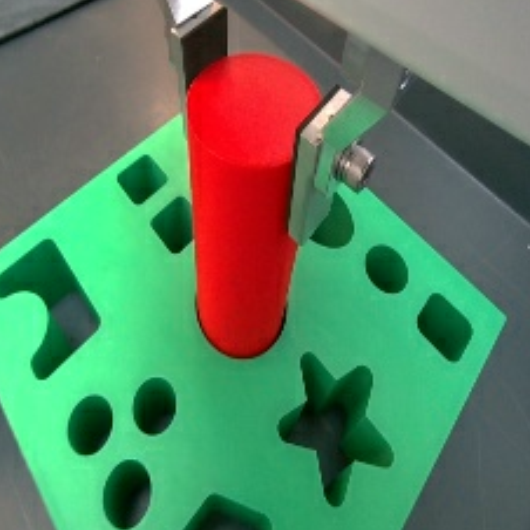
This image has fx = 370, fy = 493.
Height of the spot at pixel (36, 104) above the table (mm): 0
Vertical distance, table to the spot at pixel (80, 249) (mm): 48
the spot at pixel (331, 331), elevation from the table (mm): 49
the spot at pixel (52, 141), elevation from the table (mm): 0
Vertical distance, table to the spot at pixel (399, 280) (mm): 39
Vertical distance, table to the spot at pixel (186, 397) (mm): 49
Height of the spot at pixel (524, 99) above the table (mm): 196
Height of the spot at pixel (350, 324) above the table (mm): 49
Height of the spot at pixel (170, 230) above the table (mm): 28
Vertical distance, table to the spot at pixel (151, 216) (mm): 48
